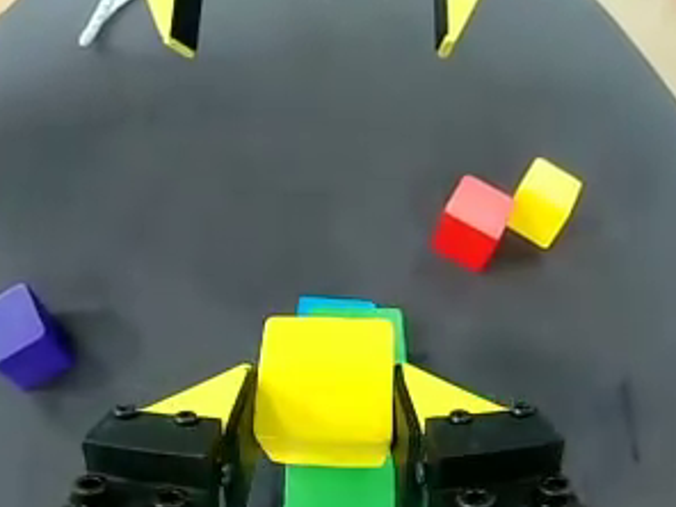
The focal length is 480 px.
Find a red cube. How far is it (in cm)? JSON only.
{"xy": [476, 213], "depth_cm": 22.3}
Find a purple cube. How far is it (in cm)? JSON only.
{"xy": [23, 343], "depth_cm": 15.4}
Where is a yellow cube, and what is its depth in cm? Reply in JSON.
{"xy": [323, 373], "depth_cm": 9.6}
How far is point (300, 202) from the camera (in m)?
0.255
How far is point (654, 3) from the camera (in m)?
2.689
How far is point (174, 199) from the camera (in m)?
0.249
